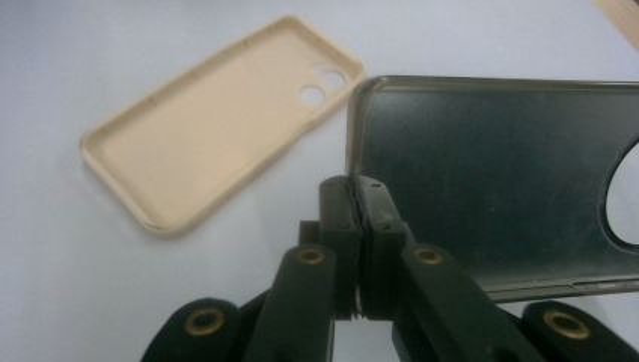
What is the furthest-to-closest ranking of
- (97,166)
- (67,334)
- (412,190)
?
(97,166)
(67,334)
(412,190)

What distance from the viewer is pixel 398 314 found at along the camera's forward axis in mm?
72

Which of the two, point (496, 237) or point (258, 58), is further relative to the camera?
point (258, 58)

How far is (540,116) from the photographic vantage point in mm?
93

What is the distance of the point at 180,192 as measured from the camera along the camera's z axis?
0.596ft

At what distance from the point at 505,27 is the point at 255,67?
21.6cm

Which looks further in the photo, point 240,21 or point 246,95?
point 240,21

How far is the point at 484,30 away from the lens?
27.2cm

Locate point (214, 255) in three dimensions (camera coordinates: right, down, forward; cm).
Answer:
(-5.4, 3.9, 17.0)

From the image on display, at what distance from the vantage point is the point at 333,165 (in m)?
0.201

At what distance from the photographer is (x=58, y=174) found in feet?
0.585

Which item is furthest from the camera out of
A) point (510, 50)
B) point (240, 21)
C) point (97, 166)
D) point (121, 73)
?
point (510, 50)

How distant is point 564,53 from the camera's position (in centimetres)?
27.2

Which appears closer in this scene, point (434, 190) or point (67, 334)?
point (434, 190)

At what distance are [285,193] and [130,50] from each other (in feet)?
0.484

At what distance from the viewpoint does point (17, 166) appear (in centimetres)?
17.8

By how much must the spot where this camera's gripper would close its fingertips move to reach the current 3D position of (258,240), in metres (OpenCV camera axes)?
(-0.041, 0.025, 0.063)

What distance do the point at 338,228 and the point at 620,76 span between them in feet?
1.064

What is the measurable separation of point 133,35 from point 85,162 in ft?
0.327

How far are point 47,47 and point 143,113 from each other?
85 mm

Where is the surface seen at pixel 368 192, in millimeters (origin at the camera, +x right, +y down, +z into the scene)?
(13, 3, 86)

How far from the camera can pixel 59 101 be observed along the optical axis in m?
0.197

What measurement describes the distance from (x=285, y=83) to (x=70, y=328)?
17.8 centimetres

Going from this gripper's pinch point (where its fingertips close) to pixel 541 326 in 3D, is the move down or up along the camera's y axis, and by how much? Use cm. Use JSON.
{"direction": "down", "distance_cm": 1.7}

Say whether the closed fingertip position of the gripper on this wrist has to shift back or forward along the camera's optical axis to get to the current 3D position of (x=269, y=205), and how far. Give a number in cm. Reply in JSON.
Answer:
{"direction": "forward", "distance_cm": 7.2}

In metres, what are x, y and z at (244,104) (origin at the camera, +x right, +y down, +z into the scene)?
(-0.048, -0.049, 0.212)

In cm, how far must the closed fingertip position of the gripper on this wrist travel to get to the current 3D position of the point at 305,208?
7.6
